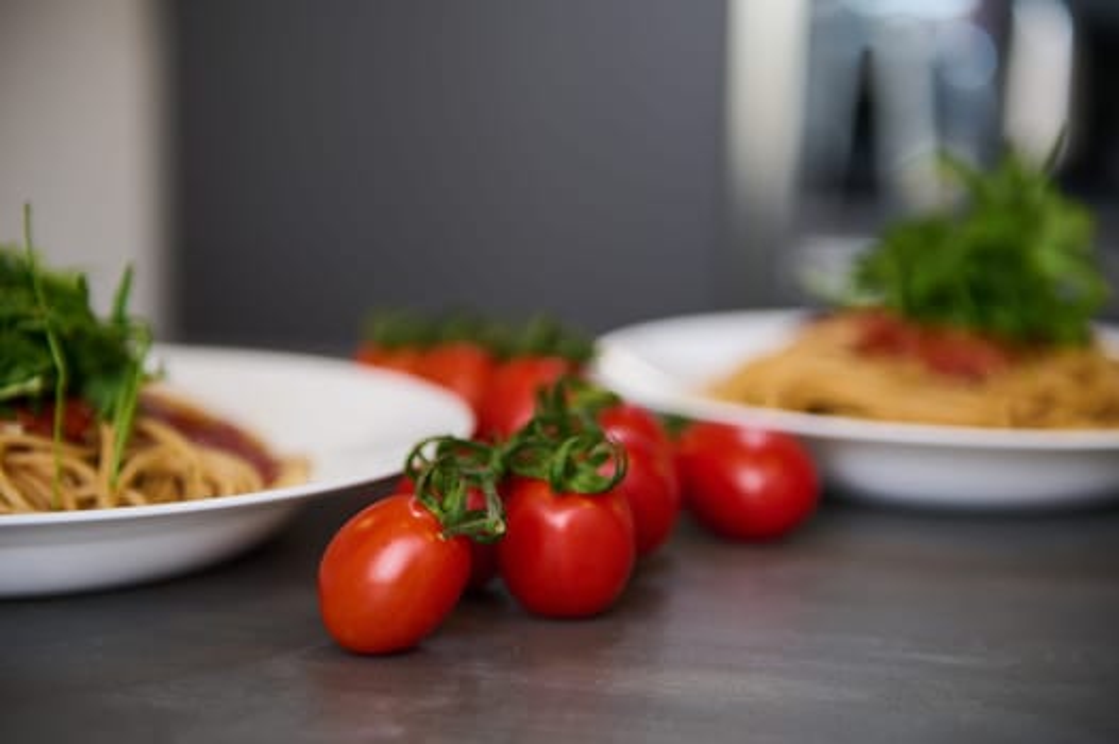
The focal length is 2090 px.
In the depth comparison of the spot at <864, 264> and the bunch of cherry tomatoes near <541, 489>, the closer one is the bunch of cherry tomatoes near <541, 489>.
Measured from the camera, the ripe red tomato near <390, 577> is 50.4 cm away.
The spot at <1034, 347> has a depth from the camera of 75.1 cm.
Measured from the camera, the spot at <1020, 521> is 67.7 cm away.
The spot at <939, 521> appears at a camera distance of 67.4 cm.
